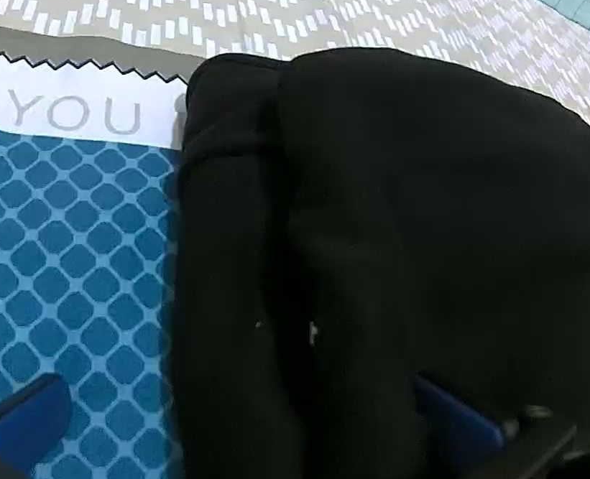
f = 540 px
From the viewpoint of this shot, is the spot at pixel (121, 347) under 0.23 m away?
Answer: Yes.
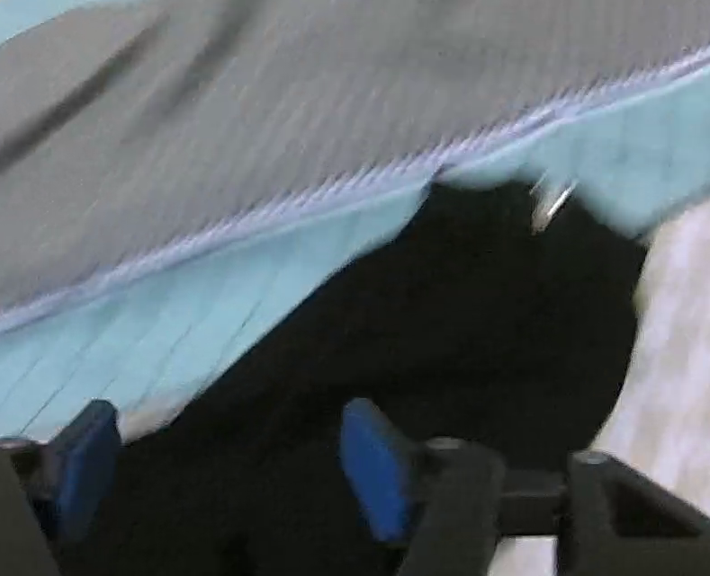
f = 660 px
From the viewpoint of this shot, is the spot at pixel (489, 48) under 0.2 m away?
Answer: No.
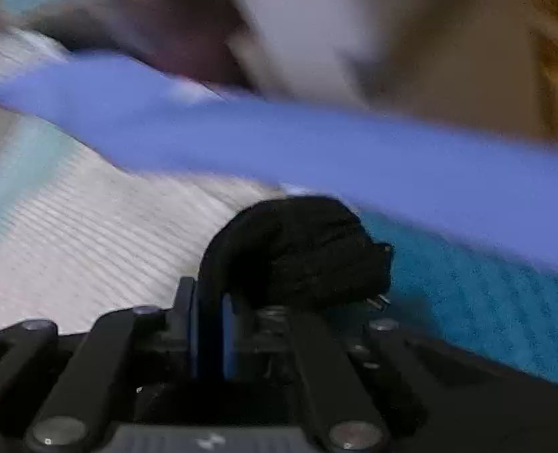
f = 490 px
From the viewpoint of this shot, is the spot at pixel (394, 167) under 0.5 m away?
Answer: Yes.
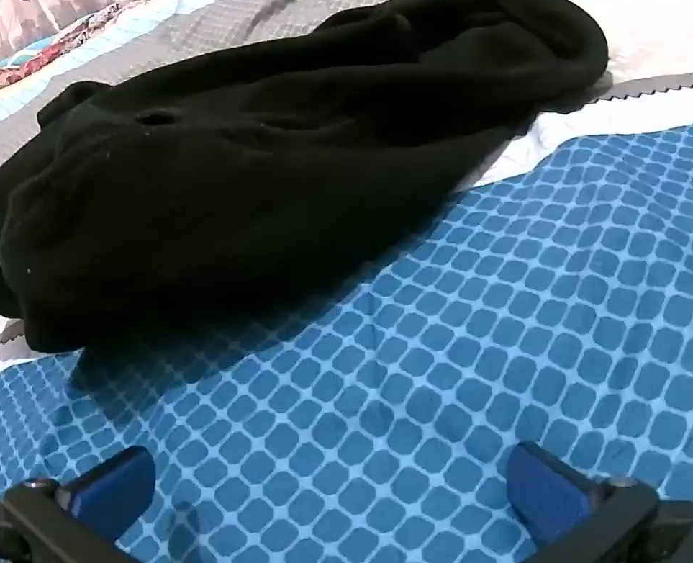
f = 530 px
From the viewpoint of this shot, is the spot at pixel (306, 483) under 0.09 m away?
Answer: No.
